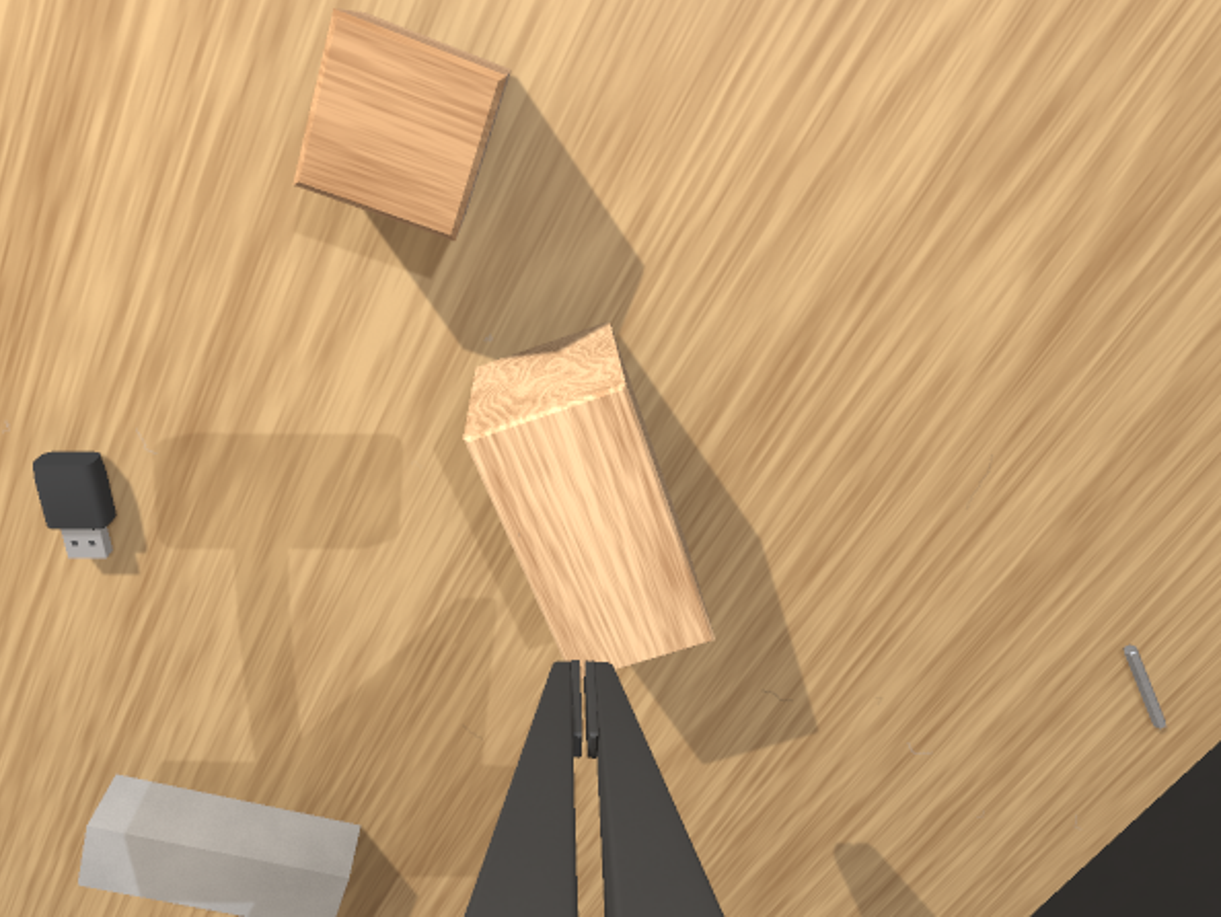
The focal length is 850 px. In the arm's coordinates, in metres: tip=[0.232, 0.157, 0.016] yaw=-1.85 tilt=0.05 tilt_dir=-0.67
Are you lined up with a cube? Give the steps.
Cube: at (399, 124)
Spot straight below the gripper: (571, 535)
Gap right in the picture ~ -0.041 m
Gap up in the picture ~ 0.097 m
Picture right, in the arm's axes = (cos(yaw), sin(yaw)) = (cos(-1.85), sin(-1.85)) = (-0.276, -0.961)
Picture up, in the arm's axes = (-sin(yaw), cos(yaw)) = (0.961, -0.276)
Move = gap right * picture right + gap up * picture up = -0.041 * (-0.276, -0.961) + 0.097 * (0.961, -0.276) = (0.105, 0.013) m
Goal = tip + move = (0.232, 0.157) + (0.105, 0.013) = (0.337, 0.170) m
Distance to move = sqrt(0.105**2 + 0.013**2) = 0.106 m
Lined up (within 0.02 m)? 0.106 >= 0.02, so no
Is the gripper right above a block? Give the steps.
Block: at (586, 500)
Spot straight below the gripper: (571, 535)
Gap right in the picture ~ 0.003 m
Gap up in the picture ~ 0.010 m
Picture right, in the arm's axes = (cos(yaw), sin(yaw)) = (cos(-1.85), sin(-1.85)) = (-0.276, -0.961)
Picture up, in the arm's axes = (-sin(yaw), cos(yaw)) = (0.961, -0.276)
Move = gap right * picture right + gap up * picture up = 0.003 * (-0.276, -0.961) + 0.010 * (0.961, -0.276) = (0.009, -0.006) m
Goal = tip + move = (0.232, 0.157) + (0.009, -0.006) = (0.241, 0.151) m
Distance to move = sqrt(0.009**2 + (-0.006)**2) = 0.011 m
Lined up (within 0.02 m)? 0.011 < 0.02, so yes
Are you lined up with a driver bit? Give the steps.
Driver bit: at (1143, 685)
Spot straight below the gripper: (571, 535)
Gap right in the picture ~ 0.212 m
Gap up in the picture ~ -0.088 m
Picture right, in the arm's axes = (cos(yaw), sin(yaw)) = (cos(-1.85), sin(-1.85)) = (-0.276, -0.961)
Picture up, in the arm's axes = (-sin(yaw), cos(yaw)) = (0.961, -0.276)
Move = gap right * picture right + gap up * picture up = 0.212 * (-0.276, -0.961) + (-0.088) * (0.961, -0.276) = (-0.143, -0.179) m
Goal = tip + move = (0.232, 0.157) + (-0.143, -0.179) = (0.089, -0.022) m
Distance to move = sqrt((-0.143)**2 + (-0.179)**2) = 0.229 m
Lined up (within 0.02 m)? 0.229 >= 0.02, so no
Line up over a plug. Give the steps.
Plug: at (77, 500)
Spot straight below the gripper: (571, 535)
Gap right in the picture ~ -0.147 m
Gap up in the picture ~ -0.016 m (as if seen from straight overhead; perspective puts the point's pixel above the landing spot)
Picture right, in the arm's axes = (cos(yaw), sin(yaw)) = (cos(-1.85), sin(-1.85)) = (-0.276, -0.961)
Picture up, in the arm's axes = (-sin(yaw), cos(yaw)) = (0.961, -0.276)
Move = gap right * picture right + gap up * picture up = -0.147 * (-0.276, -0.961) + (-0.016) * (0.961, -0.276) = (0.025, 0.146) m
Goal = tip + move = (0.232, 0.157) + (0.025, 0.146) = (0.257, 0.303) m
Distance to move = sqrt(0.025**2 + 0.146**2) = 0.148 m
Lined up to begin with (within 0.02 m)? 0.148 >= 0.02, so no
